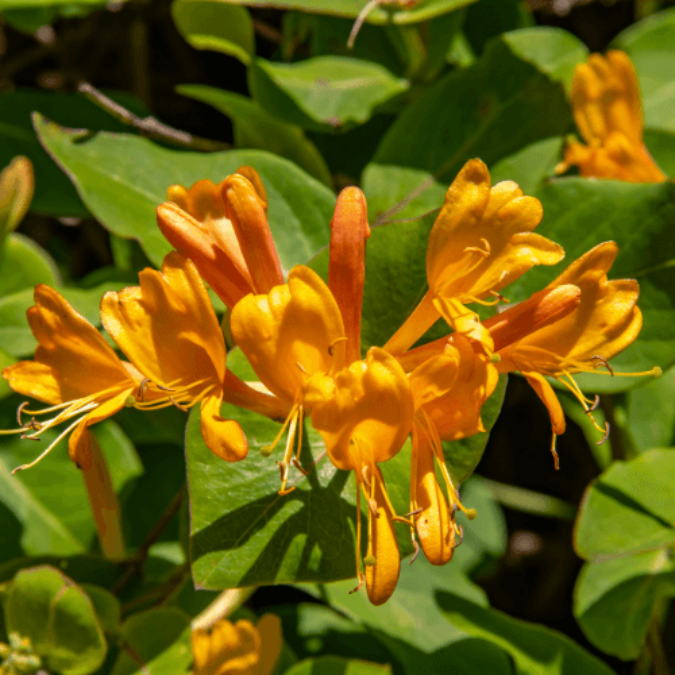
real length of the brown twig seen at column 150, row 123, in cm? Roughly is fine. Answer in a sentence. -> In the real world, the longest dimension of the brown twig seen at column 150, row 123 is about 3 cm.
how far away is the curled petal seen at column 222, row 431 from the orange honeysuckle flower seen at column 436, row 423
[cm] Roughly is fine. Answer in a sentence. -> Between the orange honeysuckle flower seen at column 436, row 423 and the curled petal seen at column 222, row 431, the distance is 3 cm.
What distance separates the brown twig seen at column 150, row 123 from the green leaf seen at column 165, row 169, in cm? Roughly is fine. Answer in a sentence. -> As the crow flies, the brown twig seen at column 150, row 123 to the green leaf seen at column 165, row 169 is 2 cm.
